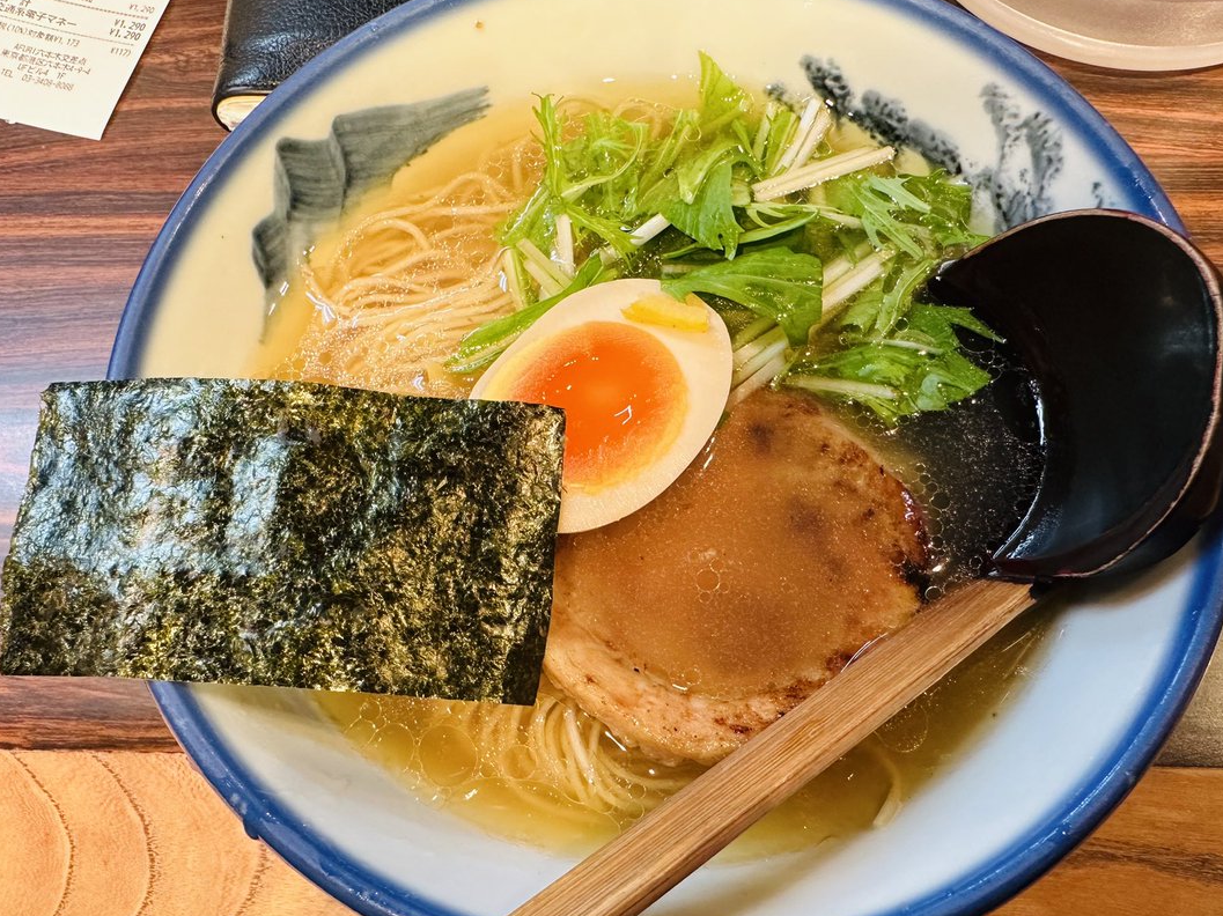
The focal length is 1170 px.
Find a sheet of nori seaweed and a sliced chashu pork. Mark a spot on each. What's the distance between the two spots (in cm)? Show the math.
Sheet of nori seaweed: at (285, 538), depth ≈ 18.3 cm
Sliced chashu pork: at (736, 582), depth ≈ 21.8 cm
Difference in the image plane ≈ 7.4 cm
Depth difference = 21.8 - 18.3 = 3.5 cm
Total distance = √(difference in the image plane² + depth difference²) = √(7.4² + 3.5²) = 8.2 cm
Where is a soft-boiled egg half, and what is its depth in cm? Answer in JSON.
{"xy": [621, 390], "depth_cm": 22.2}
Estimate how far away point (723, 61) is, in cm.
24.5
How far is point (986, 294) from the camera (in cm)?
22.7
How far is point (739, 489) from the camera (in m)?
0.225
